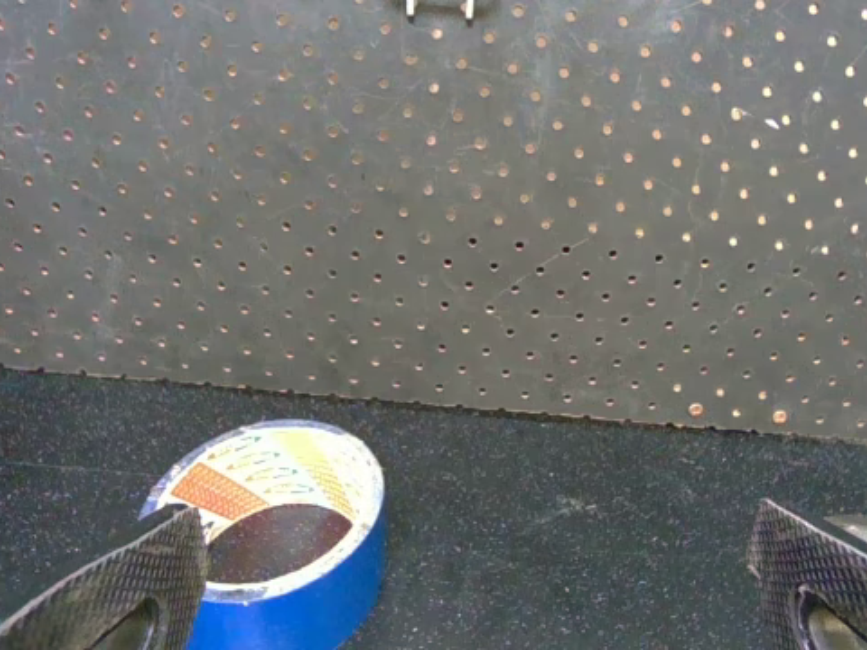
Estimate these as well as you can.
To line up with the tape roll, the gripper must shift left.
